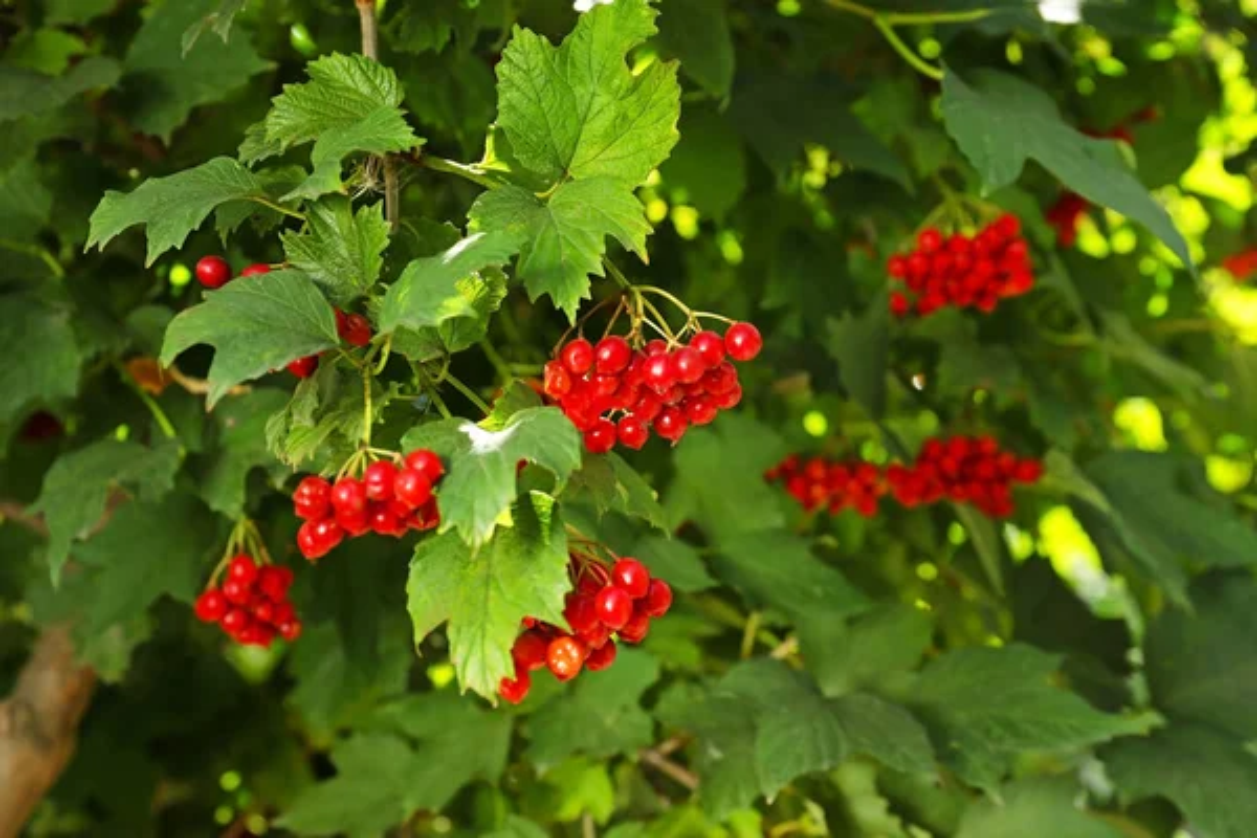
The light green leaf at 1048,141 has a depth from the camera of 67 cm.
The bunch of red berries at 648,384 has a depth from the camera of 52 cm.
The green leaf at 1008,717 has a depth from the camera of 72 cm.
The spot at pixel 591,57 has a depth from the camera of 51 cm.
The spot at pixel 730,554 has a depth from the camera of 77 cm.
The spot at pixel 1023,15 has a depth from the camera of 73 cm.
